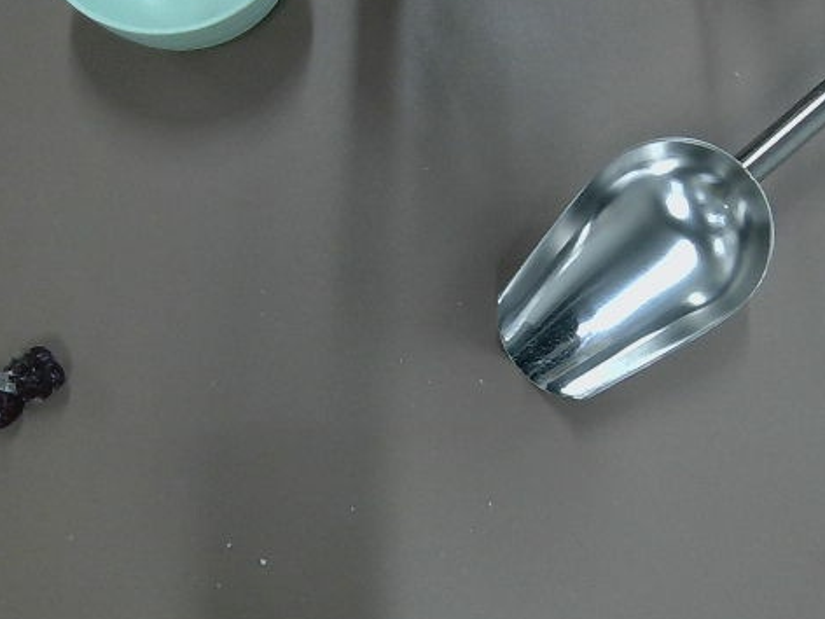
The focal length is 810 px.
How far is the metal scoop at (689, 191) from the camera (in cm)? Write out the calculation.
True span: about 8.6 cm
Endpoints: (643, 145), (765, 268)
Span in the image = sqrt((765 - 643)^2 + (268 - 145)^2) = 173 px
Distance from the camera = focal length * true span / span in the image = 810 * 8.6 / 173 = 40.3 cm
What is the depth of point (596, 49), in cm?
45.8
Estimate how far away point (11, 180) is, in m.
0.441
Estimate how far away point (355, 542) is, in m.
0.411
